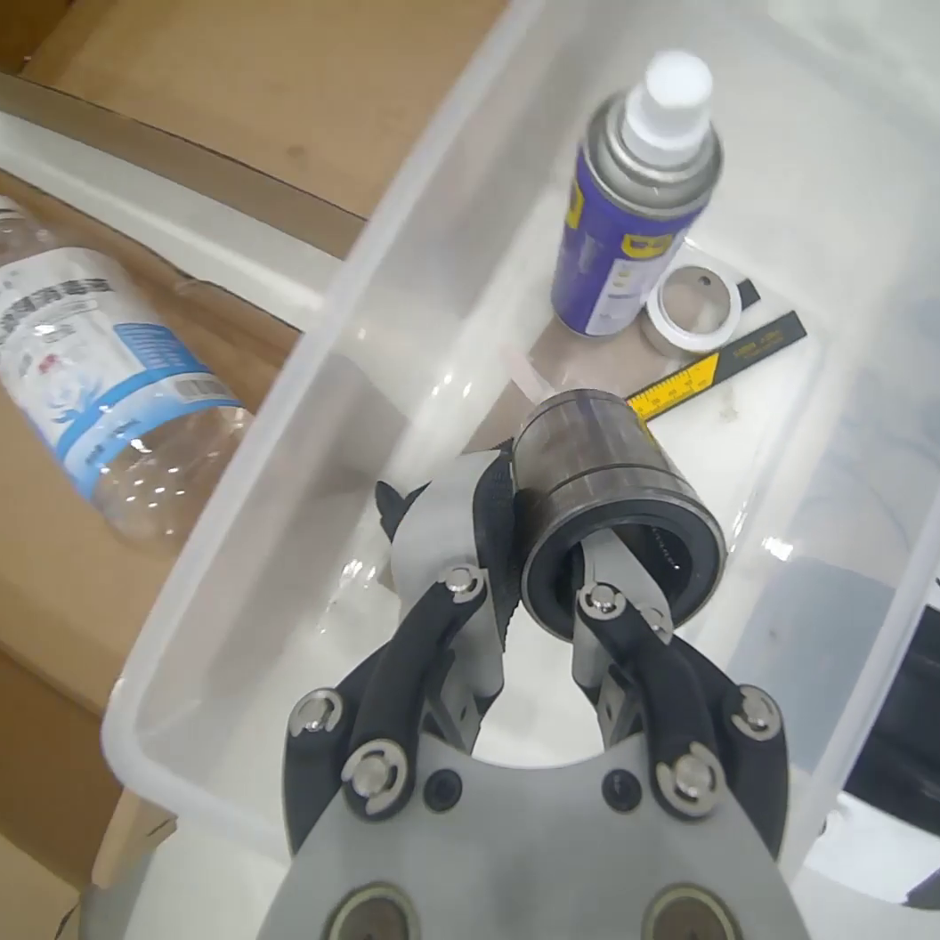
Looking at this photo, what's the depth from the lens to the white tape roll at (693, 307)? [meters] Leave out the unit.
0.216

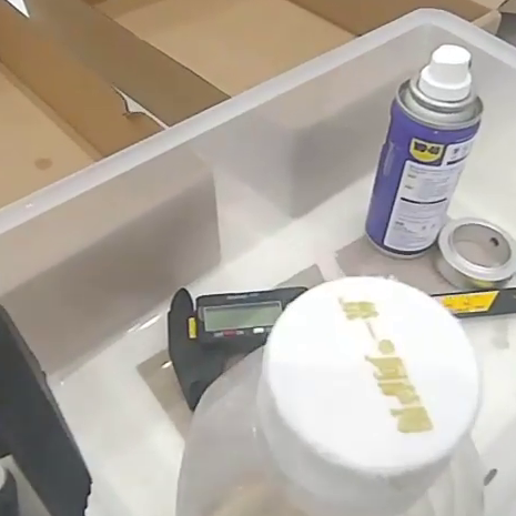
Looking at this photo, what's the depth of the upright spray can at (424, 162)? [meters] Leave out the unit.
0.261

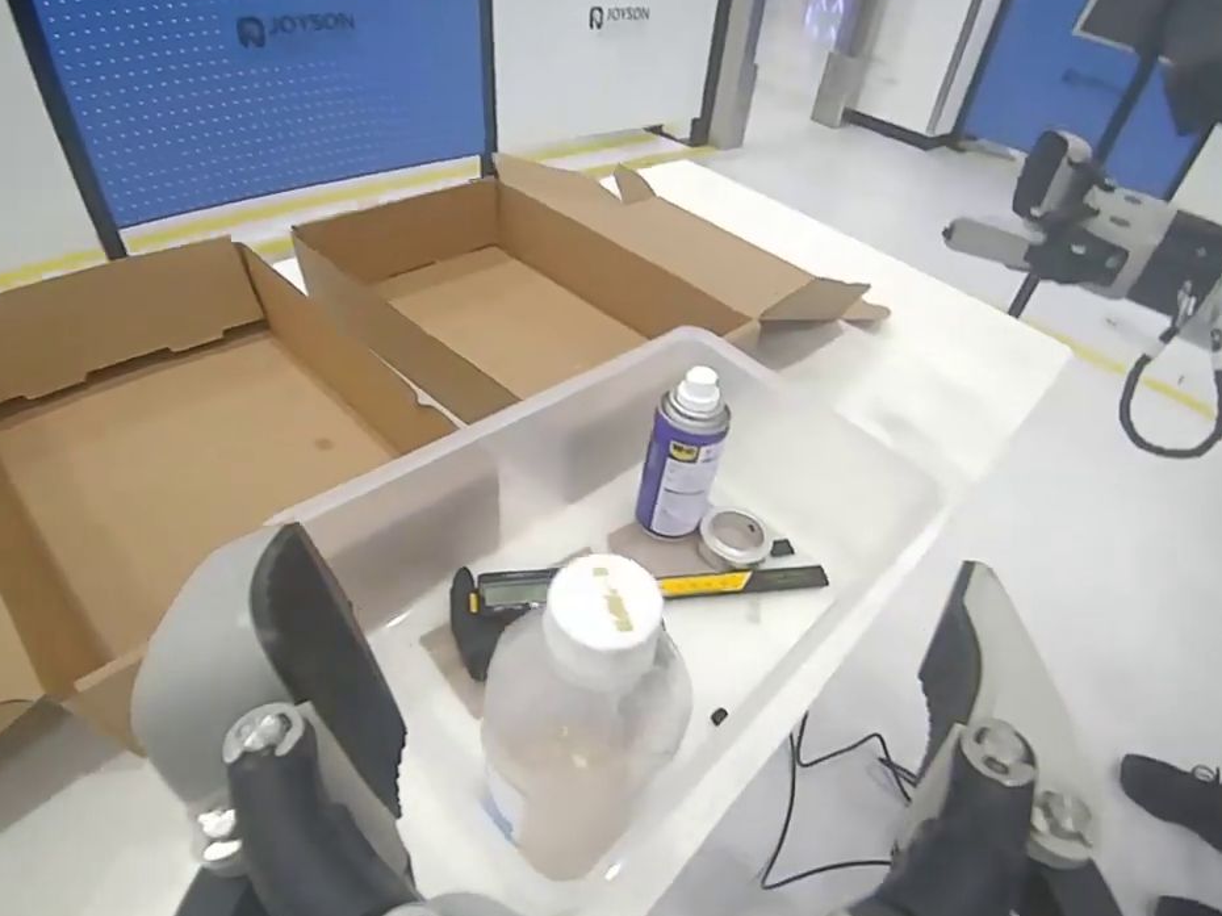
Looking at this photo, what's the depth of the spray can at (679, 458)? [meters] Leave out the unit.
0.364

